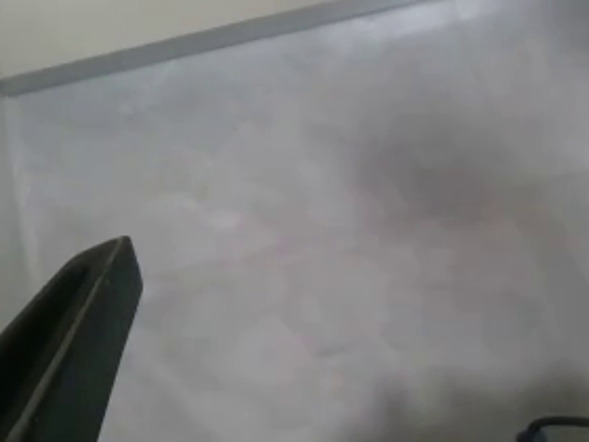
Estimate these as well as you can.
(1) How far away does the point at <571, 152> sit from the point where this was shot, in cm?
Solution: 78 cm
(2) How far away does the point at <194, 22> sit from the point where this was shot, in cm?
Solution: 71 cm
(3) How far away does the point at <85, 327> sit from the point where this was shot, in cm?
Solution: 11 cm
(4) How far away does the point at <299, 211> sit from the point where this was shot, in cm?
Solution: 78 cm
(5) How far away does the point at <85, 72> sit from the point where this was shot, in cm?
Solution: 83 cm
(6) How far away does the point at <282, 158> sit from the point where this was shot, in cm?
Solution: 80 cm
(7) How far is the point at <104, 331> from me, looking through this camera, in cm?
Solution: 12 cm
